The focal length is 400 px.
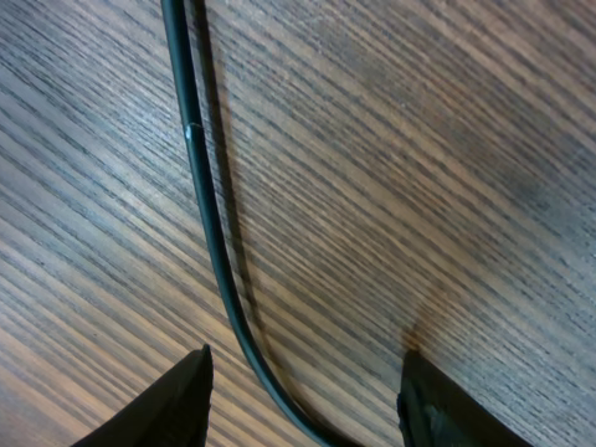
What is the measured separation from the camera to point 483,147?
6.8 centimetres

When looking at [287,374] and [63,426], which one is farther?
[63,426]

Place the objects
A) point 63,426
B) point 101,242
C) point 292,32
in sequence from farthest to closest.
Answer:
point 63,426, point 101,242, point 292,32

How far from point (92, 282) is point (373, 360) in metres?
0.08

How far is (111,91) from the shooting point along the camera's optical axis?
0.09m

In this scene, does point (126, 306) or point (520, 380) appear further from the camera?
point (126, 306)

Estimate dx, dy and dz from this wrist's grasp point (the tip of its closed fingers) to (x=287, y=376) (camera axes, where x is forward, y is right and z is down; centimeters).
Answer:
(1.4, -0.5, 0.7)

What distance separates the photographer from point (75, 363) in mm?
137

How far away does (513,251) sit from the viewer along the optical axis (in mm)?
75

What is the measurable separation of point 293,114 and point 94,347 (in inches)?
4.03

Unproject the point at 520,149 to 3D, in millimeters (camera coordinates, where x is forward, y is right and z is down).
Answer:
(67, 38, -13)

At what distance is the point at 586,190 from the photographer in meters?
0.07

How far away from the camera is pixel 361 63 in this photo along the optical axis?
69 millimetres

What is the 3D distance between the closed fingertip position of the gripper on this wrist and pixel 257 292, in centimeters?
2.2

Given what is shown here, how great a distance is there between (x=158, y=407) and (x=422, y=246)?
0.06 m

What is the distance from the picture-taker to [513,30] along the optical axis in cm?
6.0

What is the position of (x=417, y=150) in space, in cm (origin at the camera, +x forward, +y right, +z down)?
(7.2, 2.2, -1.3)

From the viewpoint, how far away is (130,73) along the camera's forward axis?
8.3cm

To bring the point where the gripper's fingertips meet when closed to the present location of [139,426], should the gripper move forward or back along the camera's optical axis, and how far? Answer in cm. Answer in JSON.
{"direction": "back", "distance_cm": 3.5}

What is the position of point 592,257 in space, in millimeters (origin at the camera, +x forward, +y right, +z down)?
(71, 53, 6)

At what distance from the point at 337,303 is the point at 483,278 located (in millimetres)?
32

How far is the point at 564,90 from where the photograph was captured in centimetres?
6.1

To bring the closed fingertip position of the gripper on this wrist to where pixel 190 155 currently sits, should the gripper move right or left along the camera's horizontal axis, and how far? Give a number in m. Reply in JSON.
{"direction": "left", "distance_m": 0.024}

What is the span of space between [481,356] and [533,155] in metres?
0.05

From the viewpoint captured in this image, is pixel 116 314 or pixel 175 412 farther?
pixel 116 314

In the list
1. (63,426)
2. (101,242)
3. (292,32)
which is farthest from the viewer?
(63,426)
